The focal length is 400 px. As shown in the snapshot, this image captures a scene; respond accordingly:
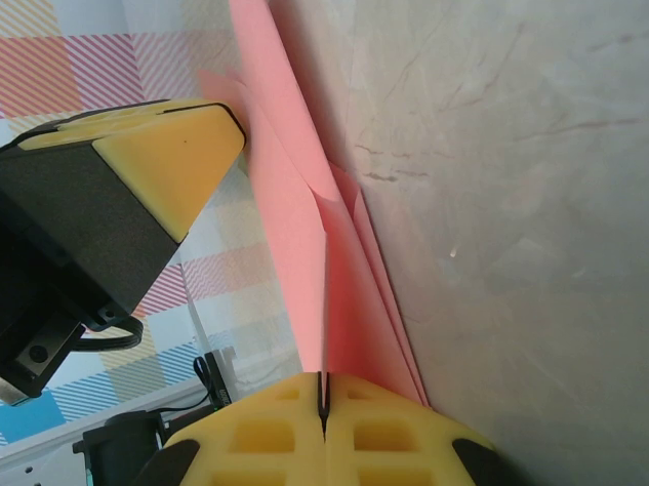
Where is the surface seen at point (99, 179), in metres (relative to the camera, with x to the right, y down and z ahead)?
(-0.061, -0.017, 0.108)

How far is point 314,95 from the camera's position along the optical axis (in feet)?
0.282

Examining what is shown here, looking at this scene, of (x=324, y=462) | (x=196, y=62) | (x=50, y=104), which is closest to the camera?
(x=324, y=462)

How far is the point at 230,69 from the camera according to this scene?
13.5 centimetres

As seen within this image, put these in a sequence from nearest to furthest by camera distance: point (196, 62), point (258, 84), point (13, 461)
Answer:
point (258, 84), point (196, 62), point (13, 461)

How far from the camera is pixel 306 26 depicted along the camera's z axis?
0.082 metres

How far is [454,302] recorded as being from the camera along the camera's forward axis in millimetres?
61

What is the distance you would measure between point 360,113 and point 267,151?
45mm

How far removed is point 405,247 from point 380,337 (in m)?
0.021

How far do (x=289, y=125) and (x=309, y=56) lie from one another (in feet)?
0.051

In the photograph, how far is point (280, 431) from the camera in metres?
0.070

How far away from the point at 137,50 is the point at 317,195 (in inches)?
16.99

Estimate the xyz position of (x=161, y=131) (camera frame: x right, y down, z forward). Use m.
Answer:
(-0.046, -0.031, 0.112)

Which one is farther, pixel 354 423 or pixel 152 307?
pixel 152 307

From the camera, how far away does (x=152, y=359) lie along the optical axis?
28.63 inches

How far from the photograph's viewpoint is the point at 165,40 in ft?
0.797

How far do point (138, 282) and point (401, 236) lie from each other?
0.298 ft

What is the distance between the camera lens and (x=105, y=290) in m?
0.125

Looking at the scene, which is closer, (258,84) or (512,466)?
(512,466)

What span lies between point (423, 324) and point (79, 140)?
100mm

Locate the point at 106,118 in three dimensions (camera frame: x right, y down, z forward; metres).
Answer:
(-0.076, -0.043, 0.138)

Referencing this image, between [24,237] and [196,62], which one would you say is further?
[196,62]

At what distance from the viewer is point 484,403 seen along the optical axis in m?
0.061
